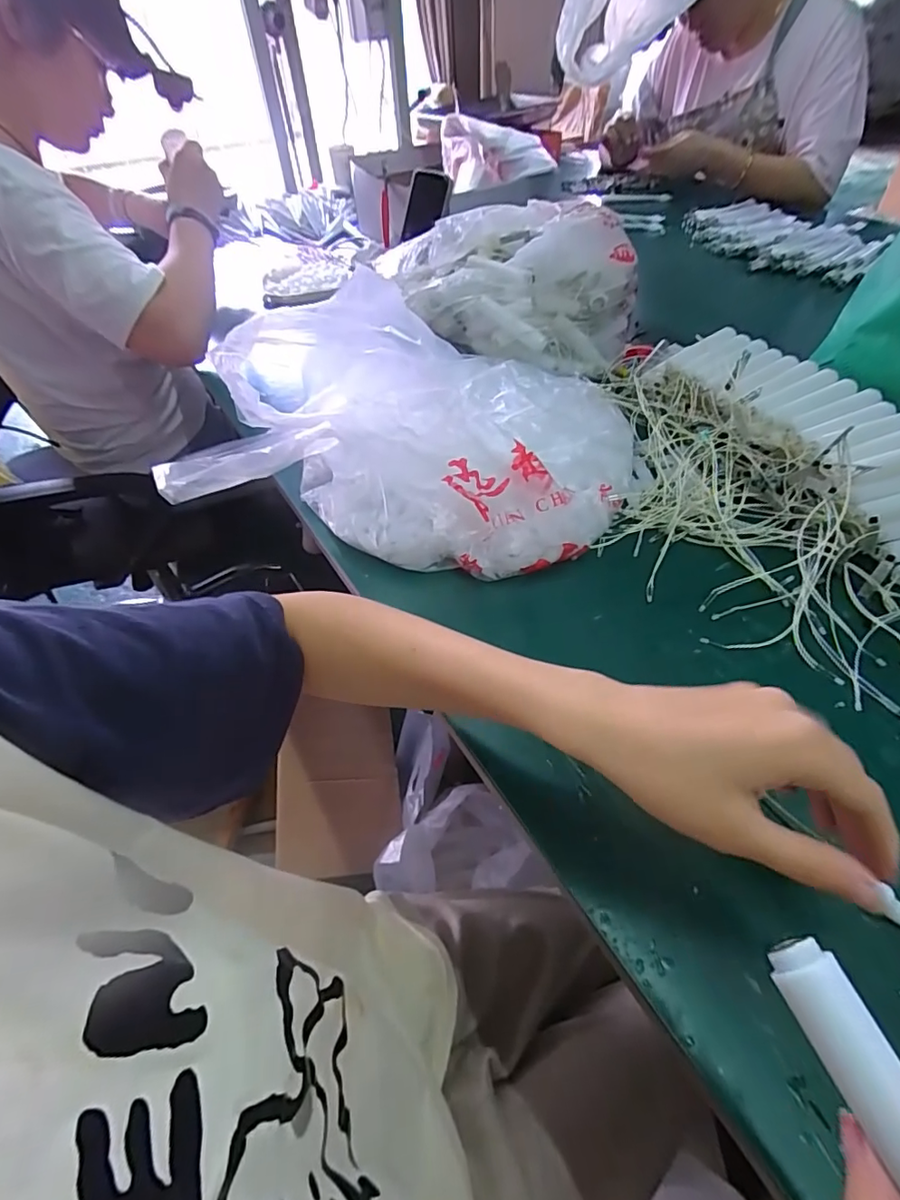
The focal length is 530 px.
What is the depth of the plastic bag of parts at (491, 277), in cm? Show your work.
Opposite edges: (375, 269), (637, 269)
Physical size ~ 31.4 cm
Size in pixels = 637 - 375 = 262 px
Distance from the camera = focal length * physical size / size in pixels = 530 * 31.4 / 262 = 63.5 cm
